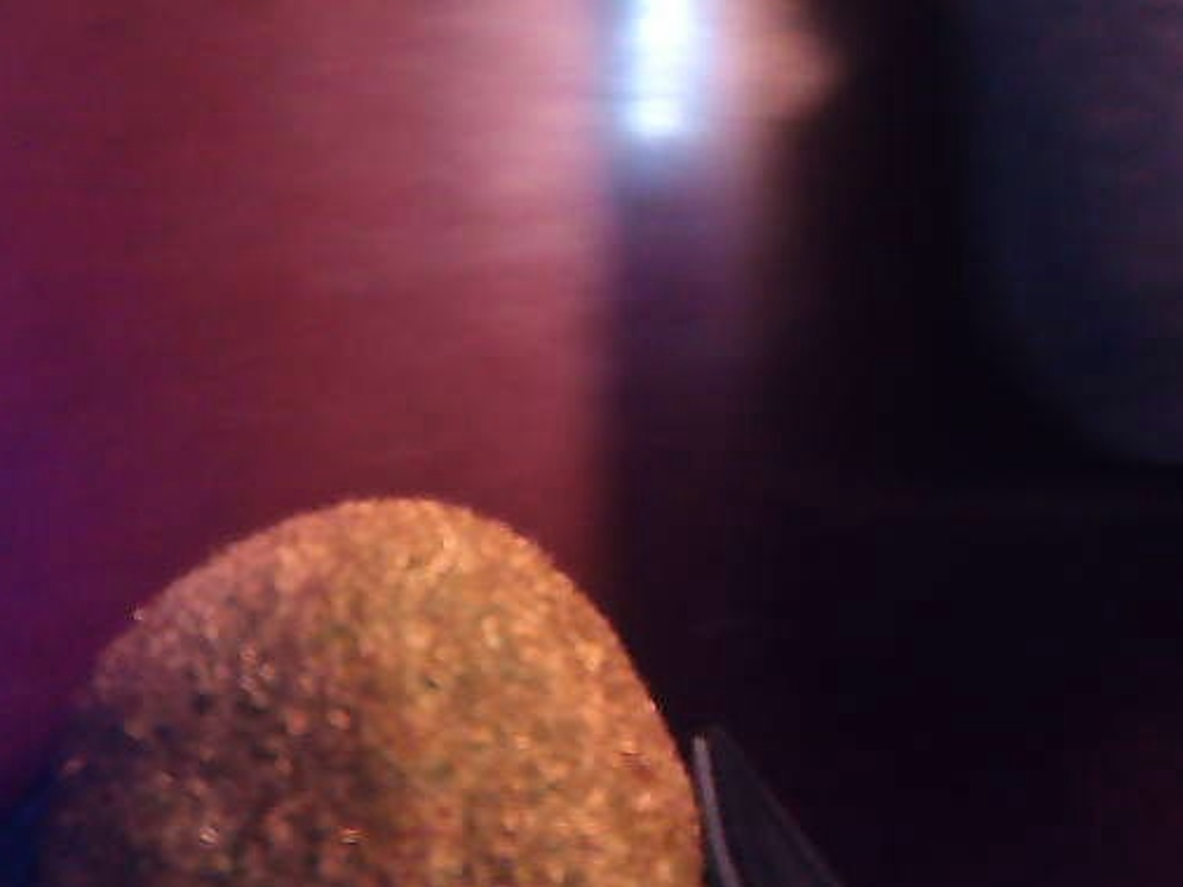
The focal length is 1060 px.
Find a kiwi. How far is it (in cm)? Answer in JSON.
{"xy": [374, 714], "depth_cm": 7.6}
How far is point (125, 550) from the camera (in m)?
0.122
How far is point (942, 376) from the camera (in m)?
0.157
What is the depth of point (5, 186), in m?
0.128
